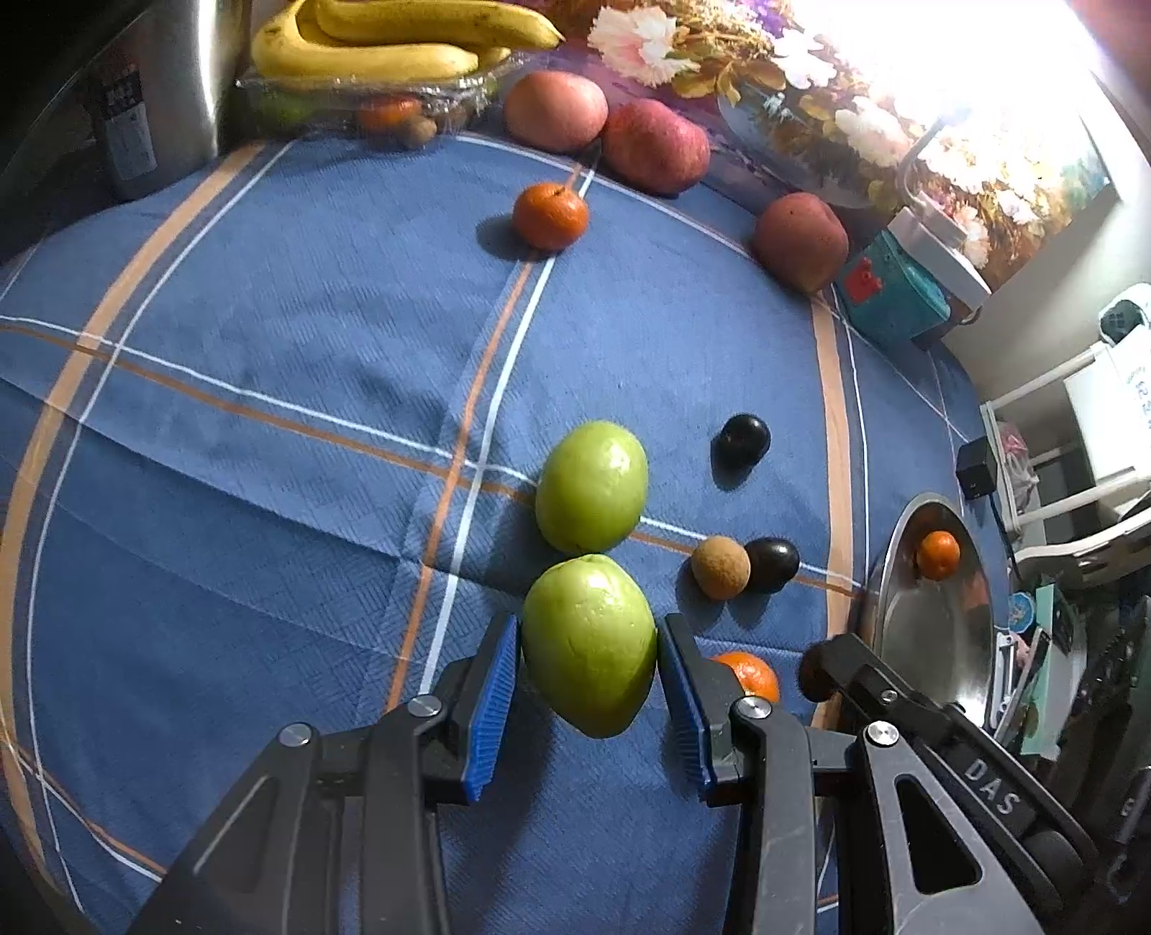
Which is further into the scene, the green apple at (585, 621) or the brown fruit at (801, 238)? The brown fruit, it's more distant.
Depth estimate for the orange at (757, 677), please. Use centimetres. Somewhere near 15.5 centimetres.
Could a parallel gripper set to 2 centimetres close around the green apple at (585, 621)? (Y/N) N
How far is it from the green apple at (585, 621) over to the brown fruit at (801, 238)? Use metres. It comes to 0.298 metres.
